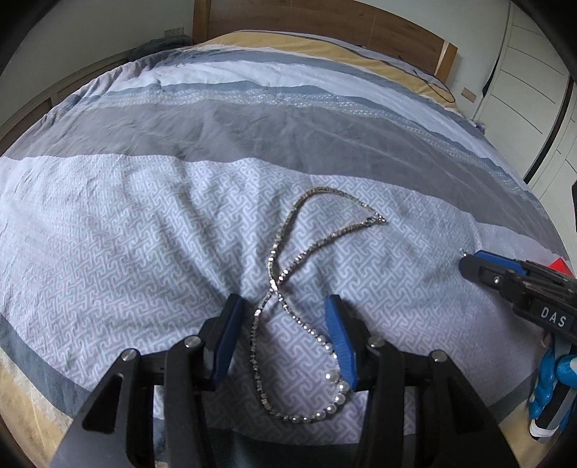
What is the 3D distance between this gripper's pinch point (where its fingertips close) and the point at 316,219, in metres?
0.052

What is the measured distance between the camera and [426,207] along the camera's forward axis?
0.523 ft

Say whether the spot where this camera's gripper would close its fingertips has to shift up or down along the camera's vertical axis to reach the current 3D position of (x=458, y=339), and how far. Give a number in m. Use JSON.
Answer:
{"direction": "down", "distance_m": 0.026}

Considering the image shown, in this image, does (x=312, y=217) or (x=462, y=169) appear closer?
(x=312, y=217)

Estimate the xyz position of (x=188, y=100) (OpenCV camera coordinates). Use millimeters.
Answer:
(-140, -204, 247)

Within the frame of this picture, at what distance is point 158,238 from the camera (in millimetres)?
110

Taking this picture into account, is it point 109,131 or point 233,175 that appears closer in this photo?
point 233,175

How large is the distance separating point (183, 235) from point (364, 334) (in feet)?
0.336

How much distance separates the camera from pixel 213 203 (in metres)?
0.130

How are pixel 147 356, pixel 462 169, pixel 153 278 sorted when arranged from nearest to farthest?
pixel 147 356 → pixel 153 278 → pixel 462 169

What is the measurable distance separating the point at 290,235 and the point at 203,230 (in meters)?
0.049

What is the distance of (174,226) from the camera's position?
0.381ft

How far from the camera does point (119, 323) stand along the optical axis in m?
0.079

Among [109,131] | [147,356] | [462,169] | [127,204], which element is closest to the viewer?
[147,356]

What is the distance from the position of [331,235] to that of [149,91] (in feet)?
1.352

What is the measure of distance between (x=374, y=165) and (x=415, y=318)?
5.37 inches

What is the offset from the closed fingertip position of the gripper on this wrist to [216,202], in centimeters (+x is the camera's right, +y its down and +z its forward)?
(-4.2, -6.0, 0.1)

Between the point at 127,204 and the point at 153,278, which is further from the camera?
the point at 127,204

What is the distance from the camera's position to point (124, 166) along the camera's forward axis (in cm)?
14.5

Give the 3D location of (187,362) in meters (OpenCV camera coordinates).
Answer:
(-0.033, 0.040, 0.061)

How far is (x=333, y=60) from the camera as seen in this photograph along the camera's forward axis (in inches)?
29.42

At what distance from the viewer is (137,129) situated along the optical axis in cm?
18.7

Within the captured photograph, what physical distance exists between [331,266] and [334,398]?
0.067 m

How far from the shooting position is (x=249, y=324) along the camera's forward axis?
94 millimetres

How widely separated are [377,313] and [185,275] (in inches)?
3.87

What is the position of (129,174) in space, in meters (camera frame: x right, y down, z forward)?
(-0.126, -0.055, 0.140)

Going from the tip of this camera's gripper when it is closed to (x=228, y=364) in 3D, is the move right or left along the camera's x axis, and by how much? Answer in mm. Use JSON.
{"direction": "left", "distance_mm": 21}
